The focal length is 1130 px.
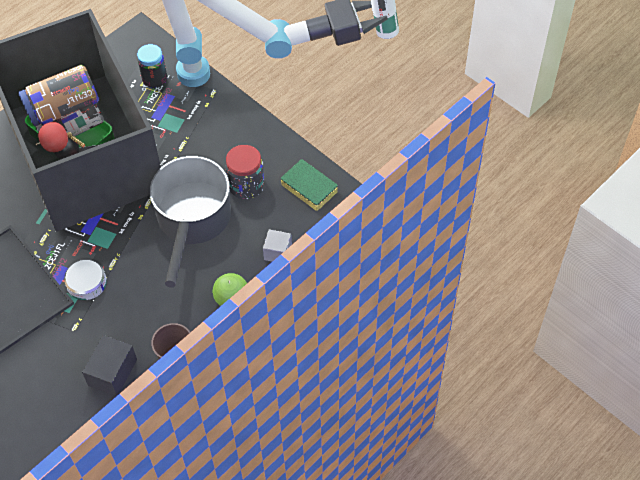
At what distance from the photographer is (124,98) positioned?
99.37 inches

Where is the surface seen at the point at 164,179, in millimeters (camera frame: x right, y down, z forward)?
(-343, -133, 2483)

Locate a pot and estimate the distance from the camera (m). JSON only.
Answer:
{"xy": [190, 204], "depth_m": 2.509}

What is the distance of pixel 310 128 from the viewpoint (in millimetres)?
3799

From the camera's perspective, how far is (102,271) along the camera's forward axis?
2383 mm

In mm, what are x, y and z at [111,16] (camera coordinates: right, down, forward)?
(-756, -810, 4083)

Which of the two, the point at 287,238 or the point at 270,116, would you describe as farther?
the point at 270,116

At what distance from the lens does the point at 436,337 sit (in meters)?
2.663

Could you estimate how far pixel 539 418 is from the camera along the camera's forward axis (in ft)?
10.600

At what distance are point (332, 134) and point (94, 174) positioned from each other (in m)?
1.510

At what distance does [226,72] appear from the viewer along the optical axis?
393.5cm

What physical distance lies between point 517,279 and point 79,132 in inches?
60.39

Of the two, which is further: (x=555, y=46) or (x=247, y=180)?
(x=555, y=46)

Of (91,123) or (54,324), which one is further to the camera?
(91,123)

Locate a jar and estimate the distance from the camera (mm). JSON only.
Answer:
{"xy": [152, 66], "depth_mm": 2625}

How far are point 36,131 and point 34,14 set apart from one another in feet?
5.484

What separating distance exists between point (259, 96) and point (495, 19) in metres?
0.844

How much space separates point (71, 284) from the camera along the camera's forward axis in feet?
7.764

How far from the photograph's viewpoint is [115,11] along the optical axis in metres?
4.096
